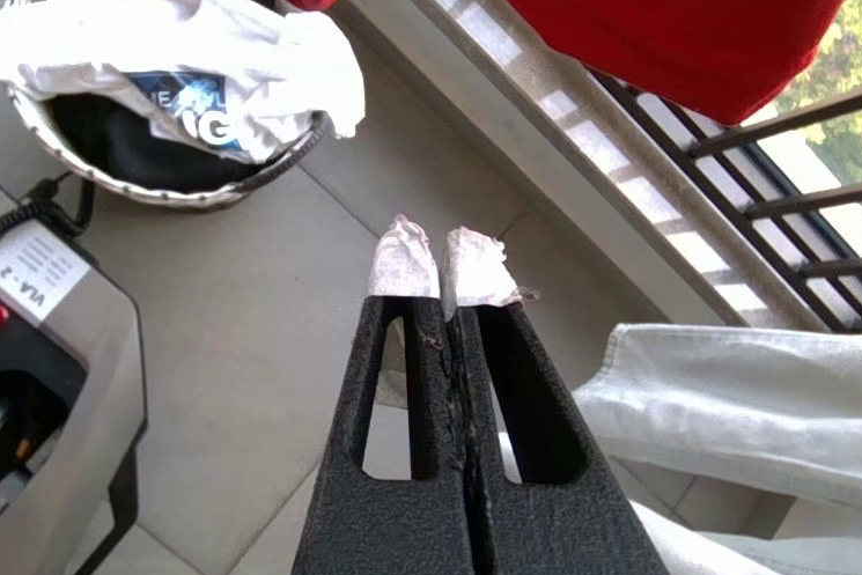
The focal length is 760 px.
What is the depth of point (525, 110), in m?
1.08
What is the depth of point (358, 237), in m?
1.25
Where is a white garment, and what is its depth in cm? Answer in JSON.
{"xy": [227, 69], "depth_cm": 86.7}
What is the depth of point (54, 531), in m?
0.92
